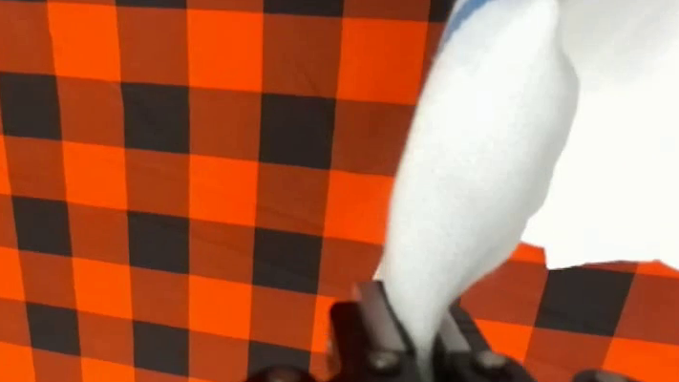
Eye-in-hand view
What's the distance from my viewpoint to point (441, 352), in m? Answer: 0.140m
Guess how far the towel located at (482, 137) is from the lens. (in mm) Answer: 147mm
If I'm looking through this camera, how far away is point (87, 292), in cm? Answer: 46.0cm
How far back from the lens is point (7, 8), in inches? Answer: 15.6in
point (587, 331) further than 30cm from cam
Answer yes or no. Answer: Yes
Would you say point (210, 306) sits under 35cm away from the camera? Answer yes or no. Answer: No
